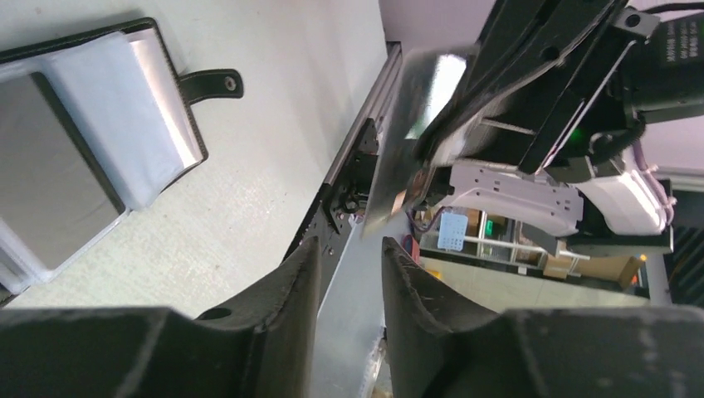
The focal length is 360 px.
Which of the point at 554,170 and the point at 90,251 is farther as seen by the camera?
the point at 554,170

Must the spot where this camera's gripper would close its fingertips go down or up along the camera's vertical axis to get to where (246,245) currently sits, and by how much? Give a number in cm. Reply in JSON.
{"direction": "down", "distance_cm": 2.7}

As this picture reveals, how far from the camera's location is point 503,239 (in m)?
4.012

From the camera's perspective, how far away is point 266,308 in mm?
76

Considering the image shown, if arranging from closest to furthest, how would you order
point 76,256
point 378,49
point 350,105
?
point 76,256 → point 350,105 → point 378,49

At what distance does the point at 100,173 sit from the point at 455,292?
0.688 ft

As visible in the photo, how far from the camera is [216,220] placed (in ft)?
1.022

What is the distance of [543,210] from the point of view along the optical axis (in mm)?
464

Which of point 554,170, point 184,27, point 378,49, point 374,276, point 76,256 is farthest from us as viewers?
point 374,276

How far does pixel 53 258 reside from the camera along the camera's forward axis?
0.181 metres

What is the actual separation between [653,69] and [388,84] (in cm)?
48.3

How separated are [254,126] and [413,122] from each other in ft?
0.735

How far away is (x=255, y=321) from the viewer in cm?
6.6

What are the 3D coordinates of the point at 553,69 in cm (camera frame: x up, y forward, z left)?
(7.0, 18.9, -10.7)

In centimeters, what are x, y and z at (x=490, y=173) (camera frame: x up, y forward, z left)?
(3.7, 48.4, -18.5)

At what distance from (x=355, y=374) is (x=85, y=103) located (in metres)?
0.686

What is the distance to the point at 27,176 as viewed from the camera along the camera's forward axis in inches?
6.67

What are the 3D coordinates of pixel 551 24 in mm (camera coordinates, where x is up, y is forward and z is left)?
(87, 175, -98)

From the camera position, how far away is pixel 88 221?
197mm

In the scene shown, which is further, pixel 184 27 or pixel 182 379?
pixel 184 27

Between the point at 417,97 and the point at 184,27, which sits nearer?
the point at 417,97

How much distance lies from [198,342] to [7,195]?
0.187 meters

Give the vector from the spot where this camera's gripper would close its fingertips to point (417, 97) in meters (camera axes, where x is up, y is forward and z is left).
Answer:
(0.062, 0.004, -0.029)

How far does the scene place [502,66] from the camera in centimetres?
17.5

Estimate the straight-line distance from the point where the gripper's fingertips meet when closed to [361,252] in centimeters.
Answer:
51.8

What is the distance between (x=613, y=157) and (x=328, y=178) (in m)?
0.325

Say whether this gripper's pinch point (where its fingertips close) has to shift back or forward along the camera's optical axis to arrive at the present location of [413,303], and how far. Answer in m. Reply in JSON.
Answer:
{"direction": "back", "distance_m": 0.071}
